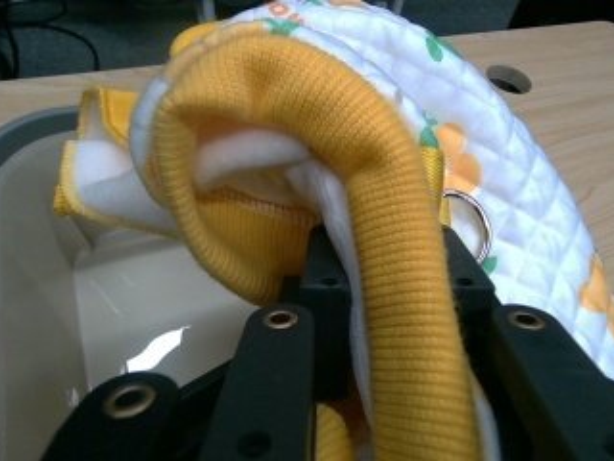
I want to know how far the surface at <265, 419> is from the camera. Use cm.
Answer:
About 5.2 centimeters.
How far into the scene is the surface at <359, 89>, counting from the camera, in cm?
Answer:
About 7.7 centimeters.
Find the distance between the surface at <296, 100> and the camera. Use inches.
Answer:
About 3.1 inches.
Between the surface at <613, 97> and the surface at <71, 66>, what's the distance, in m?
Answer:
About 1.364 meters.
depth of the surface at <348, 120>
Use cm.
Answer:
About 7.6 centimeters.
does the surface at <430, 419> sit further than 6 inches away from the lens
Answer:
No.
